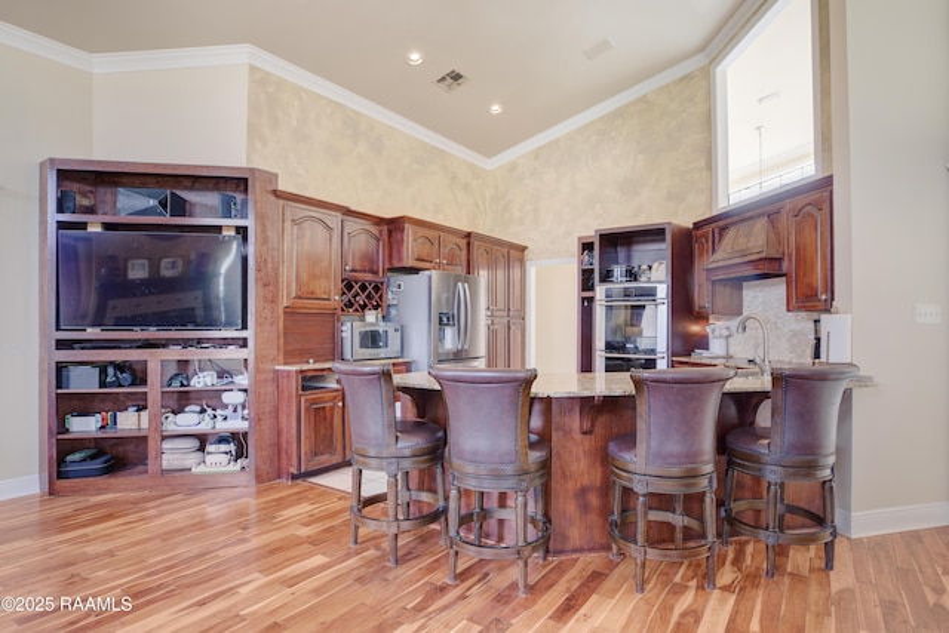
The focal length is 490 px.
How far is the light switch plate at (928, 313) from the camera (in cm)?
301.0
